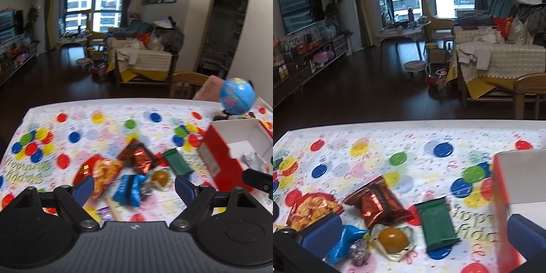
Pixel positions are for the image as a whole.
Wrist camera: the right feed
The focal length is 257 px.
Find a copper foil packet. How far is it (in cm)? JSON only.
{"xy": [378, 201], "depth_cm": 39.7}
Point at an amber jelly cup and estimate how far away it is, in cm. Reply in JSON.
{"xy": [392, 239], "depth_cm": 35.5}
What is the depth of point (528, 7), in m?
1.766
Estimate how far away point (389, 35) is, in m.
3.208
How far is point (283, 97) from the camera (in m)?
2.579
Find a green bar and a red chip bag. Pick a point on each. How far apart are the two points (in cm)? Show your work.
Green bar: pixel (437, 224), depth ≈ 38.7 cm
Red chip bag: pixel (311, 208), depth ≈ 37.0 cm
Offset in the image plane ≈ 20.0 cm
Depth offset = 38.7 - 37.0 = 1.7 cm
Distance = √(offset in the image plane² + depth offset²) = √(20.0² + 1.7²) = 20.1 cm
